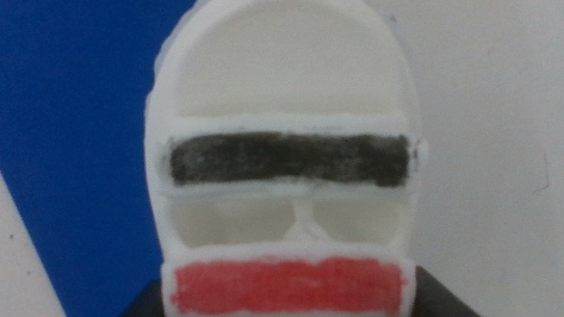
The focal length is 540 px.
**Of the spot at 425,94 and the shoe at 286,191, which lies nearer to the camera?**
shoe at 286,191

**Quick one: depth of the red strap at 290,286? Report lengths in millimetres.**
92

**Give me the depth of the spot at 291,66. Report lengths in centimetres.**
9.9

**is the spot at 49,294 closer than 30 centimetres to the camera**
Yes.

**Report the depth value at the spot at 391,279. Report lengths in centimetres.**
10.9

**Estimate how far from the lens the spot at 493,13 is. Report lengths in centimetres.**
20.8

